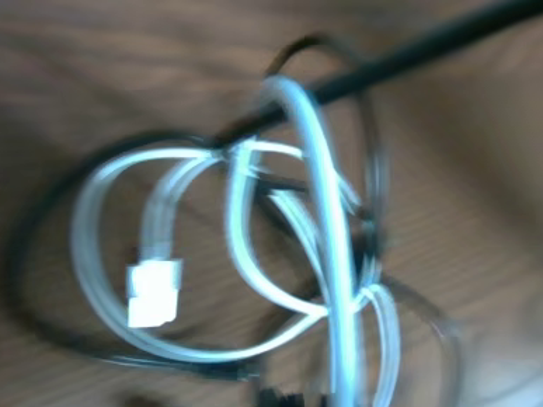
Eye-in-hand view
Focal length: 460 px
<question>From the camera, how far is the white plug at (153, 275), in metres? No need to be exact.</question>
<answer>0.19 m from the camera.</answer>
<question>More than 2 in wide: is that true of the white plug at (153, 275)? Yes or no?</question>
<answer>no</answer>
